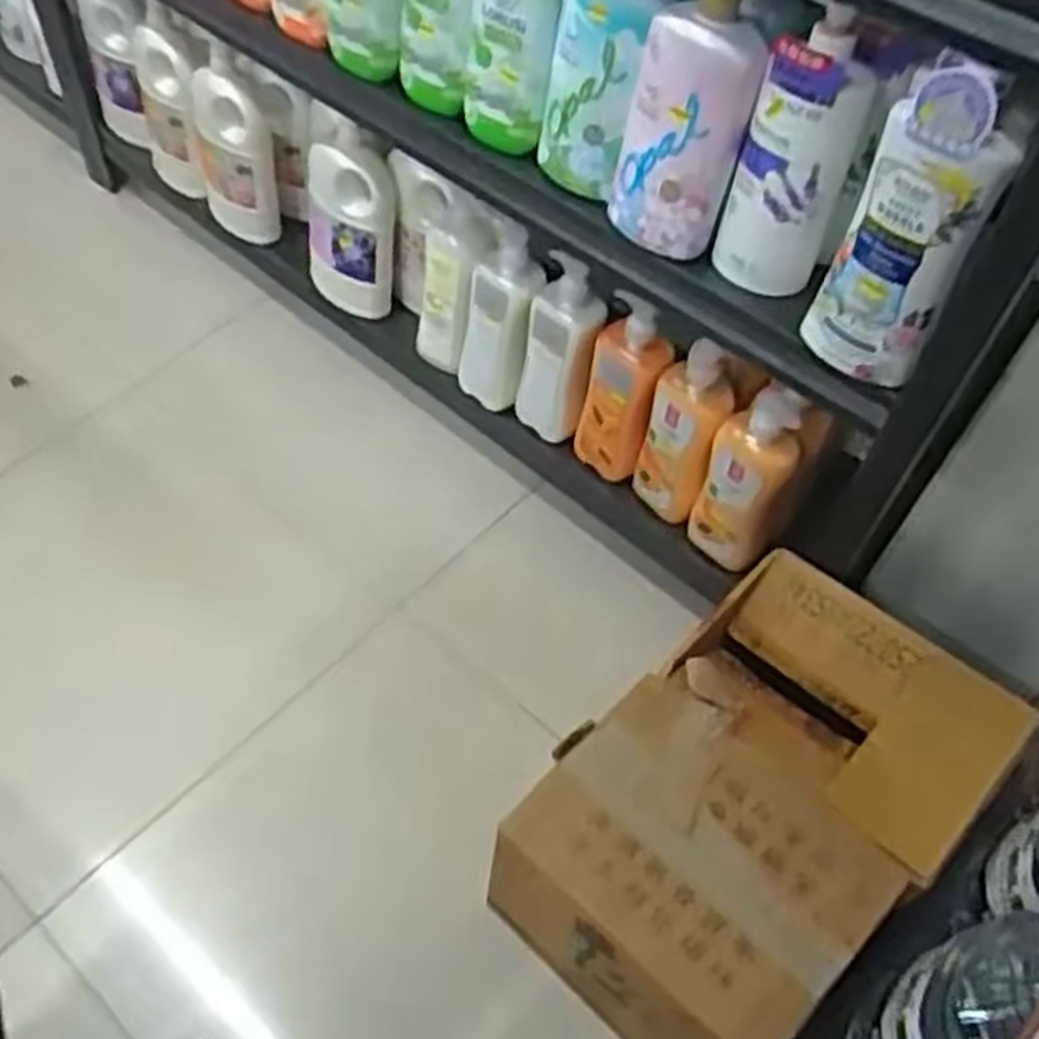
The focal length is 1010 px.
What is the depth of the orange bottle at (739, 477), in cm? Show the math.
Opposite edges: (787, 389), (712, 564)
Real size: about 21.4 cm
Size in pixels = sqrt((787 - 712)^2 + (564 - 389)^2) = 190 px
Depth = focal length * real size / size in pixels = 1010 * 21.4 / 190 = 113.8 cm
